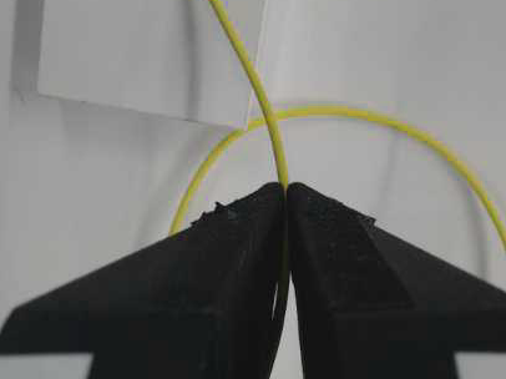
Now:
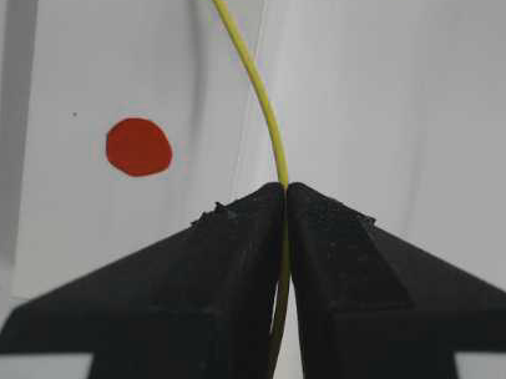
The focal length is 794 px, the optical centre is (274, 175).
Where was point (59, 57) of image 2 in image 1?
out of view
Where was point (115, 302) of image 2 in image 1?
on the gripper
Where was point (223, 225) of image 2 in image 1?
on the gripper
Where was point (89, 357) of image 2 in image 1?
on the gripper
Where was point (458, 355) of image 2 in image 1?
on the gripper
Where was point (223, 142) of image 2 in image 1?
out of view
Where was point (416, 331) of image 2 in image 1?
on the gripper
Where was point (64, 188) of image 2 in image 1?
out of view
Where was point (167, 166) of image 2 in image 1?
out of view
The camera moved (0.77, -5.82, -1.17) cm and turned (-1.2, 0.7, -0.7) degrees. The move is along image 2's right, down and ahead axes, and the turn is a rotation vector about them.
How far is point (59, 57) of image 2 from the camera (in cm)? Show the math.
Match in image 1: out of view, so can't triangulate
Estimated depth ≈ 19.3 cm
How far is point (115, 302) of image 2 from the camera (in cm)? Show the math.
Match in image 1: it moves with the camera, so can't triangulate
Estimated depth ≈ 8.0 cm
